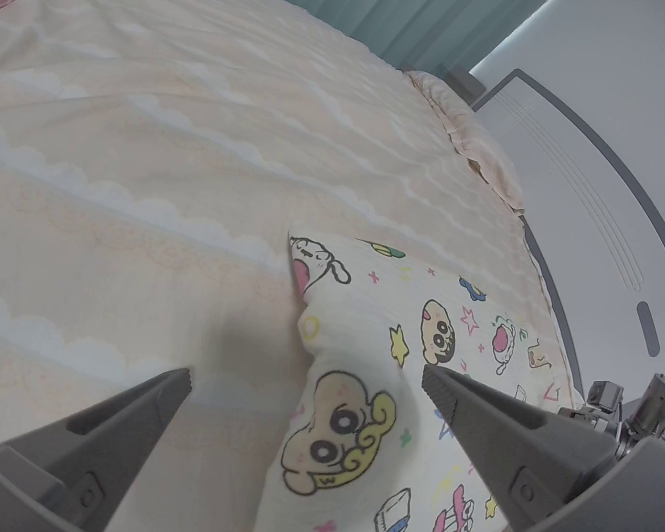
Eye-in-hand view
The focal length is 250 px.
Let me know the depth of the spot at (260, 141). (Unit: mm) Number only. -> 173
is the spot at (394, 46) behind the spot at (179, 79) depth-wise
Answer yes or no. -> yes
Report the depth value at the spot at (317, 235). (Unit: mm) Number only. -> 142
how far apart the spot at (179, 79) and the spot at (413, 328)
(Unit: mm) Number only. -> 256
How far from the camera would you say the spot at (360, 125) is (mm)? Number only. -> 297
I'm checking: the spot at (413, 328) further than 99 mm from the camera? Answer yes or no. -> yes
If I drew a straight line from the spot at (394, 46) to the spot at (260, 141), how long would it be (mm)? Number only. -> 1525
